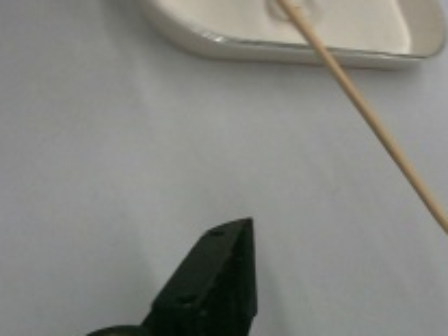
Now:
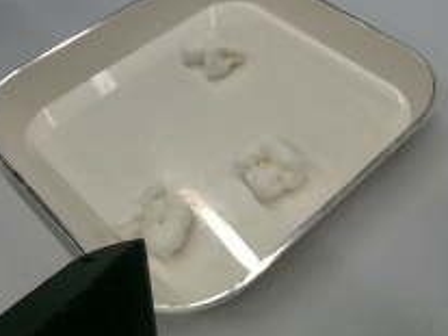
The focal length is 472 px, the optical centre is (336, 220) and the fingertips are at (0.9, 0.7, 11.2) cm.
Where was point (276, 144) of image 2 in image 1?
out of view
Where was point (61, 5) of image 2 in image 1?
out of view
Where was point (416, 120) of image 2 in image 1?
[411, 55]
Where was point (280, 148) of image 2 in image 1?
out of view
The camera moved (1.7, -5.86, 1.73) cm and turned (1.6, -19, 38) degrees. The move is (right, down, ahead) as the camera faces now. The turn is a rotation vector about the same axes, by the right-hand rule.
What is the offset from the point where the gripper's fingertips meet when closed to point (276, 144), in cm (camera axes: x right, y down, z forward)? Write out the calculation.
Same point in image 1: out of view, so can't triangulate
Depth ≈ 18.1 cm
Right of the camera = (x - centre x) * depth / focal length = (276 - 336) * 18.1 / 472 = -2.3 cm
Down from the camera = (y - centre y) * depth / focal length = (144 - 220) * 18.1 / 472 = -2.9 cm
Offset = (right, down, depth) - fingertips = (-2.3, -2.9, 18.1) - (0.9, 0.7, 11.2) = (-3.2, -3.6, 6.9) cm
Would closing now pinch that exact spot? no
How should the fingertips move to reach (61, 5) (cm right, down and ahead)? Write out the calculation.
Same point in image 1: out of view, so can't triangulate
Depth ≈ 25.7 cm
Right of the camera ≈ -15.1 cm
Down from the camera ≈ -11.8 cm
Offset = (right, down, depth) - fingertips = (-15.1, -11.8, 25.7) - (0.9, 0.7, 11.2) = (-16.0, -12.5, 14.5) cm
Would closing now pinch that exact spot? no
